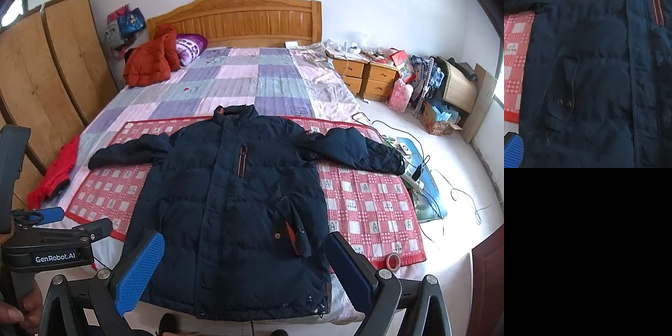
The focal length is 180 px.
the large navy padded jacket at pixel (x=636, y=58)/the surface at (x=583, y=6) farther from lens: surface at (x=583, y=6)
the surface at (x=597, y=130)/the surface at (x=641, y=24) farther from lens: surface at (x=641, y=24)
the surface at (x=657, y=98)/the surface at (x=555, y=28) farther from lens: surface at (x=555, y=28)
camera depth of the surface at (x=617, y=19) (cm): 48
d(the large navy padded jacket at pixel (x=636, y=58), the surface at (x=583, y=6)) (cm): 23
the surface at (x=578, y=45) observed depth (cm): 48
